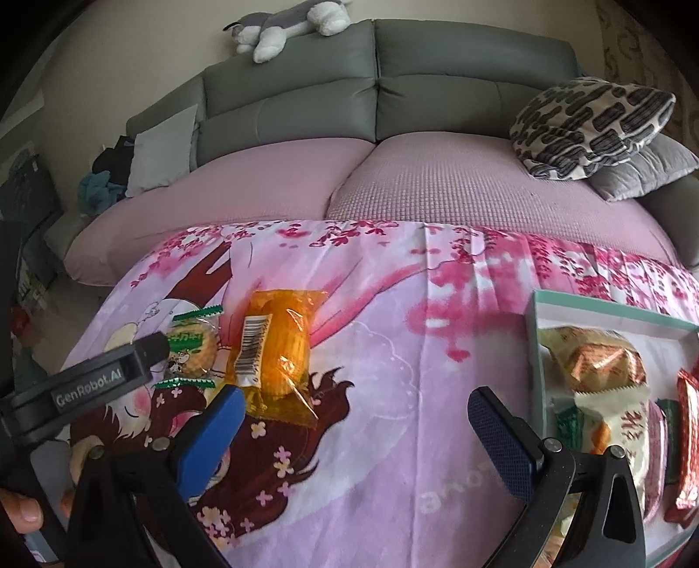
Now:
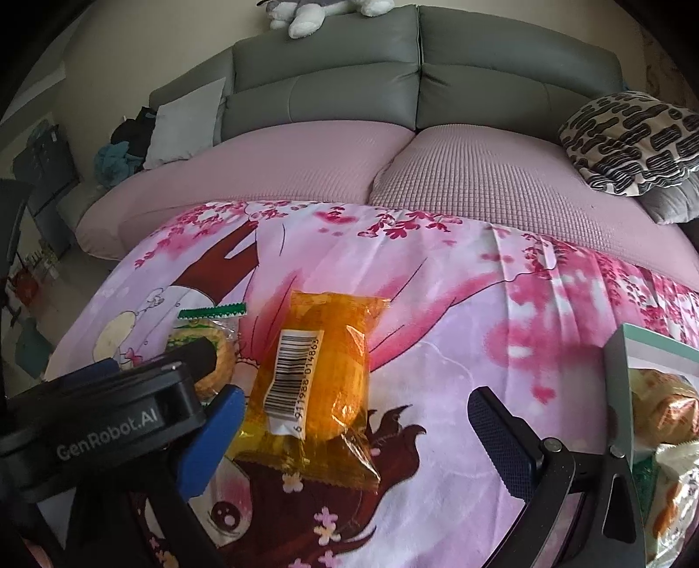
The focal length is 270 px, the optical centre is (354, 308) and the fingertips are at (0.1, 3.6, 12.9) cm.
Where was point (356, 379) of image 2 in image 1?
[296, 345]
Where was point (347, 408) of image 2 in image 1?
[288, 364]
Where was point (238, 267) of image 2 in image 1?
[217, 280]
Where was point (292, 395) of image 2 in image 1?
[252, 357]
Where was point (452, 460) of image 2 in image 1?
[376, 406]
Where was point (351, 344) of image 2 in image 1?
[292, 322]
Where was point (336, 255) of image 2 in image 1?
[291, 263]
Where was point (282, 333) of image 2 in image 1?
[246, 319]
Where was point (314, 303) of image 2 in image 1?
[268, 297]
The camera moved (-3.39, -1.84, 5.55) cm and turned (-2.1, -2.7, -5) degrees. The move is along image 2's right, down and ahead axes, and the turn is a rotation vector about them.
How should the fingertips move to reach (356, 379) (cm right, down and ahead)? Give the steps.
Match in image 1: (296, 345)
Lens distortion: small
Corrected for the turn = (296, 345) rotated by (2.1, 2.7, 5) degrees = (307, 330)
Disparity in x = 307 - 356 = -49 px
Pixels from centre = 307 - 354 = -47 px
Depth = (focal length * move right - pixels from centre * move ahead) / disparity = (270 * (-3.39) - (-47) * 5.55) / (-49) = (-915.3 - (-260.85)) / (-49) = -654.45 / (-49) = 13.4 cm
Right of the camera = (x - centre x) * depth / focal length = (356 - 354) * 13.4 / 270 = 0.1 cm
Down from the camera = (y - centre y) * depth / focal length = (379 - 308) * 13.4 / 270 = 3.5 cm
Offset = (right, down, depth) - fingertips = (0.1, 3.5, 13.4) - (0.1, 3.6, 12.9) = (0.0, -0.1, 0.5) cm
Would the fingertips close on that exact spot? yes
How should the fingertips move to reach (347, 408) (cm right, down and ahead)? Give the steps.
Match in image 1: (288, 364)
Lens distortion: small
Corrected for the turn = (288, 364) rotated by (2.1, 2.7, 5) degrees = (298, 348)
Disparity in y = 348 - 408 = -60 px
Pixels from centre = 348 - 308 = 40 px
Depth = (focal length * move down - pixels from centre * move ahead) / disparity = (270 * (-1.84) - 40 * 5.55) / (-60) = (-496.8 - 222) / (-60) = -718.8 / (-60) = 12.0 cm
Right of the camera ~ -0.3 cm
Down from the camera ~ 4.7 cm
Offset = (right, down, depth) - fingertips = (-0.3, 4.7, 12.0) - (0.1, 3.6, 12.9) = (-0.4, 1.1, -0.9) cm
Would the fingertips close on that exact spot? yes
